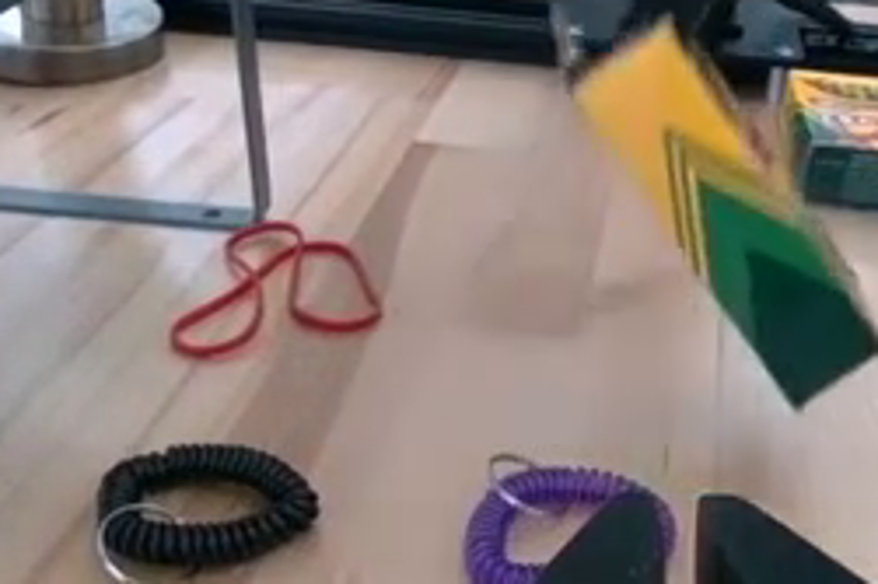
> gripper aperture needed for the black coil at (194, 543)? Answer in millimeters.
Somewhere near 54 mm.
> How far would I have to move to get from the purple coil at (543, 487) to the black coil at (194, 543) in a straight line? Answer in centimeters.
It comes to 9 cm.
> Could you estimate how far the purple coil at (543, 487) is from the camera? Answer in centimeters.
About 30 cm from the camera.
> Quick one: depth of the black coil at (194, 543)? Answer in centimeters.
Estimated at 27 cm.
